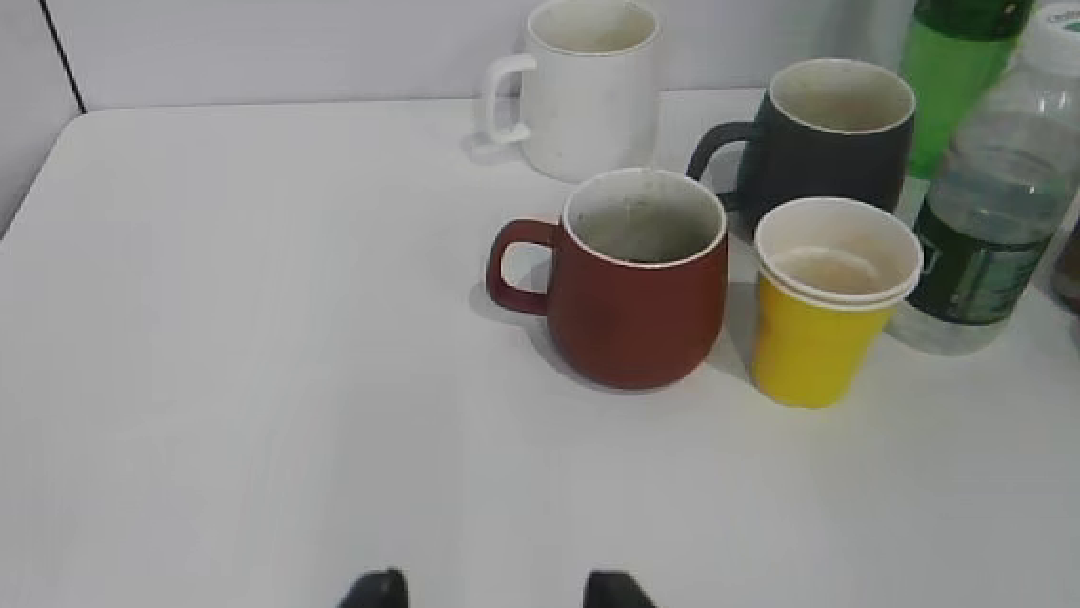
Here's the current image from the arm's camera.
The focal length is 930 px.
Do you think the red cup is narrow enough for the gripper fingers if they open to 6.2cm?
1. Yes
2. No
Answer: 2
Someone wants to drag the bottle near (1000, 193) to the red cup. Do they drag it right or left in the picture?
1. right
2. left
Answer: 2
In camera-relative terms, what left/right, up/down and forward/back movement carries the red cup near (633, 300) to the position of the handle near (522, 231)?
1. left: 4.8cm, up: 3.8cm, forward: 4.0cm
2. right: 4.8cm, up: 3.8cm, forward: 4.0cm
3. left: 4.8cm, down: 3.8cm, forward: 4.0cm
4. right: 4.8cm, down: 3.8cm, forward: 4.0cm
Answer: 1
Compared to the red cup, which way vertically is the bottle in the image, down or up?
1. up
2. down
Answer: 1
